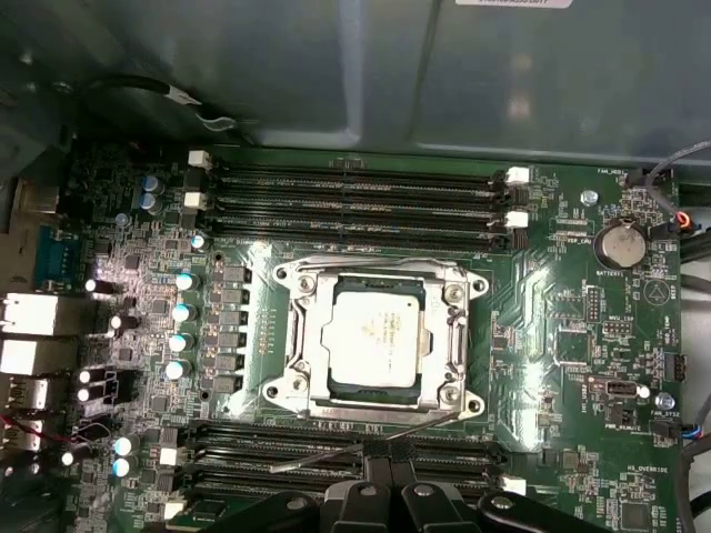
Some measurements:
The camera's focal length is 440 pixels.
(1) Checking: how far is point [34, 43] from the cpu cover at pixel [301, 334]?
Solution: approx. 14.7 centimeters
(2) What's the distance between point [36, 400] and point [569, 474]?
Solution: approx. 24.3 centimeters
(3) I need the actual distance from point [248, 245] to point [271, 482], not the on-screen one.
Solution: approx. 11.0 centimeters
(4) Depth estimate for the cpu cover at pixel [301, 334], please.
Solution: approx. 20.4 centimeters
